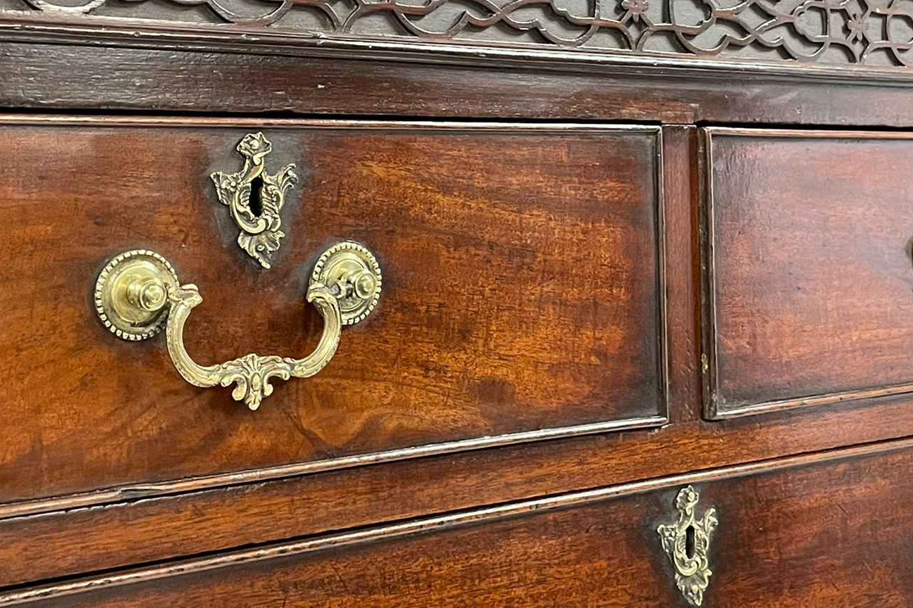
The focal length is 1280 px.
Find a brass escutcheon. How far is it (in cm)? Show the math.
Pixel: (256, 198)
Edge pixels: (250, 133), (263, 267)
Apparent span = √((263 - 250)² + (267 - 133)²) = 135 px
True span ≈ 5.7 cm
Distance from the camera = focal length × true span / apparent span = 1280 × 5.7 / 135 = 54.0 cm
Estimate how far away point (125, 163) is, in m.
0.52
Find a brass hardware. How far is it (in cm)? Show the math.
Pixel: (251, 374)
Edge pixels: (99, 316), (368, 313)
Apparent span = √((368 - 99)² + (316 - 313)²) = 269 px
True span ≈ 10.9 cm
Distance from the camera = focal length × true span / apparent span = 1280 × 10.9 / 269 = 51.9 cm
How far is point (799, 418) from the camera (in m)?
0.65
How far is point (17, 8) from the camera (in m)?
0.51
